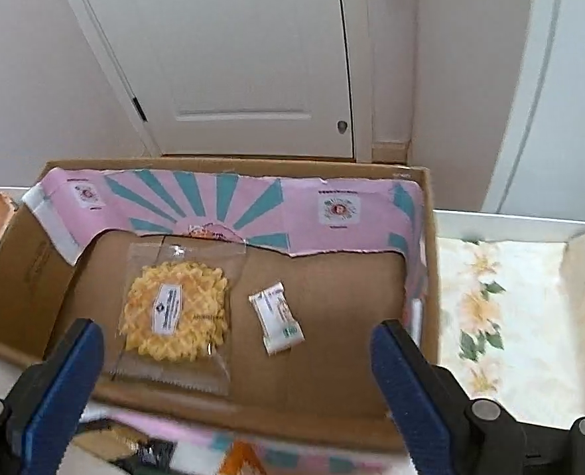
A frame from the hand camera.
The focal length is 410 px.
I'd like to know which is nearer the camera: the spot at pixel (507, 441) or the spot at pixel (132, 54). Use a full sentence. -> The nearer to the camera, of the spot at pixel (507, 441) and the spot at pixel (132, 54), is the spot at pixel (507, 441).
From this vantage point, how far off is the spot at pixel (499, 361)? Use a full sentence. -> The spot at pixel (499, 361) is at a depth of 0.272 meters.
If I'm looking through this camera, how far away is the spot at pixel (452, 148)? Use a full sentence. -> In camera coordinates, the spot at pixel (452, 148) has a depth of 0.524 meters.
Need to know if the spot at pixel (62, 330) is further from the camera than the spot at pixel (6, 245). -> yes
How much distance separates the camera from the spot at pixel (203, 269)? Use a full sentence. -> The spot at pixel (203, 269) appears at a camera distance of 0.329 meters.
